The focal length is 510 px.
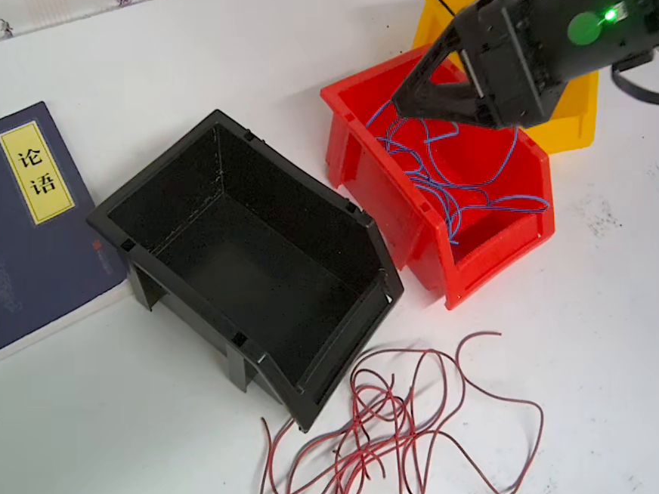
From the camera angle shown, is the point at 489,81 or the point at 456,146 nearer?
the point at 489,81

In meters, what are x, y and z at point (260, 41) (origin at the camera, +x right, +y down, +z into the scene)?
(-0.072, -0.202, 0.529)

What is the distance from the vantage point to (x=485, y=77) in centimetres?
27.7

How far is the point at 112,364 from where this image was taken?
351 mm

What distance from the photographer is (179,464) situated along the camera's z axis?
32.6 centimetres

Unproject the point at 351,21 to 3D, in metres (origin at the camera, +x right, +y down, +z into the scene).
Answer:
(0.024, -0.236, 0.565)

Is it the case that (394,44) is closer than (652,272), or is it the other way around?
(652,272)

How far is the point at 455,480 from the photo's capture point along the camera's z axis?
1.123 feet

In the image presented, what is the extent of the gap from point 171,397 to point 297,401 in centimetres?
9.5

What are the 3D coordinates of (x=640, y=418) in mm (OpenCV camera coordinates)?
(233, 120, 380)

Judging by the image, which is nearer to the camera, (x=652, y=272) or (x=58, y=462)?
(x=58, y=462)

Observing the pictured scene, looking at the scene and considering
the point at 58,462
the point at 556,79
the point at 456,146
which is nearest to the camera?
the point at 556,79

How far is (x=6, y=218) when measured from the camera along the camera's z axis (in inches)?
15.07

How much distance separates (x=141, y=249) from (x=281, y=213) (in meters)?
0.116

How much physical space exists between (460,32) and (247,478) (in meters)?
0.282

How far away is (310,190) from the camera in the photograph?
34.8 cm

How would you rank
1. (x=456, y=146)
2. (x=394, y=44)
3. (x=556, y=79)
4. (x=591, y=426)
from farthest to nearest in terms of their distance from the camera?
(x=394, y=44) → (x=456, y=146) → (x=591, y=426) → (x=556, y=79)

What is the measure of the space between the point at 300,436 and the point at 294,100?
295 mm

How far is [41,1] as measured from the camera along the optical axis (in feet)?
1.678

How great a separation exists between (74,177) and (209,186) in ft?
0.353

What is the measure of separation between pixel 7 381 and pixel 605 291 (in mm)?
459

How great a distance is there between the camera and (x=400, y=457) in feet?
1.125

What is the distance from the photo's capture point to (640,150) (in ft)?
1.714
